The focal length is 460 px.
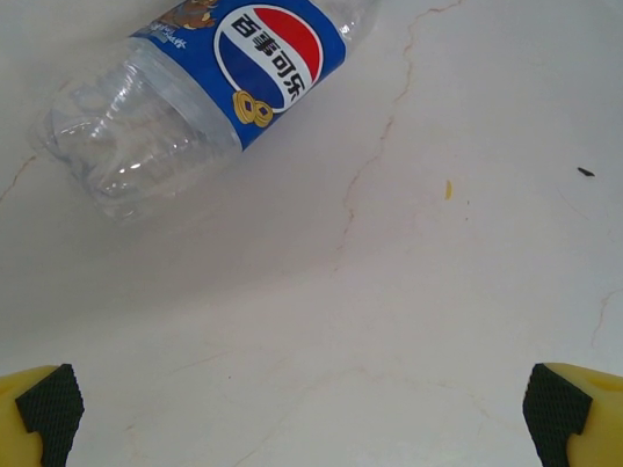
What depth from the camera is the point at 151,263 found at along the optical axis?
0.684 ft

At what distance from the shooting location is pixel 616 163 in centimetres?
30.8

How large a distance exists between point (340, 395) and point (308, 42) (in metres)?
0.167

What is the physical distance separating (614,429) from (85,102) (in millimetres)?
181

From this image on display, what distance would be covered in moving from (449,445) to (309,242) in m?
0.120

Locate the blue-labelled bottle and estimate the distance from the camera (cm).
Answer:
(210, 80), 18.8 cm

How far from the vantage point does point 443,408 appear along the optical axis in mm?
231

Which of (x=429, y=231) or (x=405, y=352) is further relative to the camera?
(x=429, y=231)

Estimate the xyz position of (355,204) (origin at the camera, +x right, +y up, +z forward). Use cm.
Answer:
(2.3, 1.6, 24.6)

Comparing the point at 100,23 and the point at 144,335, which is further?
the point at 100,23

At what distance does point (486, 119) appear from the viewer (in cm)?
28.6

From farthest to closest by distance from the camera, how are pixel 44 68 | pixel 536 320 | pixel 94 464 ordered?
pixel 536 320, pixel 44 68, pixel 94 464

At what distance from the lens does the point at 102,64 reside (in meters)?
0.178

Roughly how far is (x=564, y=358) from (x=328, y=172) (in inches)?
6.54

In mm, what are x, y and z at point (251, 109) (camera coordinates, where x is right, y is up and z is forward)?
(-26, 54, 195)

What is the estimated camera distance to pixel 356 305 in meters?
0.232

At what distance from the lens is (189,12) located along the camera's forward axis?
199 millimetres

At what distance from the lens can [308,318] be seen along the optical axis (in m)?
0.223
